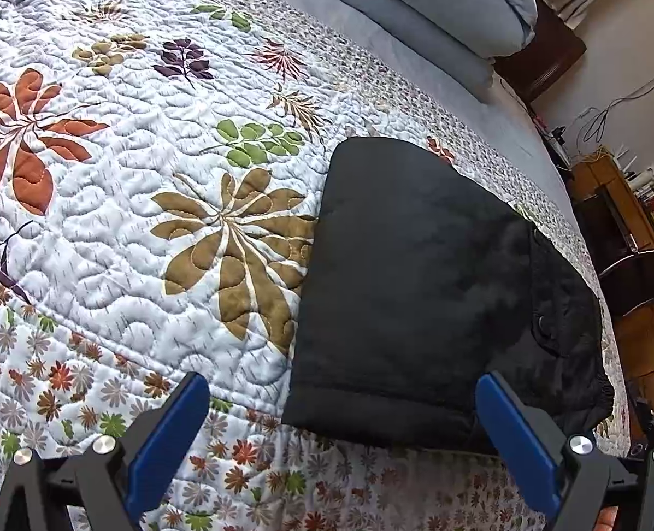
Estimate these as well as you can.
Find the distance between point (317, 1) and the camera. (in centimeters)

57.5 centimeters

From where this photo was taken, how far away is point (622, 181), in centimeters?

147.1 centimeters

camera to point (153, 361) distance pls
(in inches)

5.7 inches

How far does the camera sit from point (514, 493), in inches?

8.9 inches

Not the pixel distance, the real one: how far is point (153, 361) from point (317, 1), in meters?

0.768 meters

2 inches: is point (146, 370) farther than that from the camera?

Yes

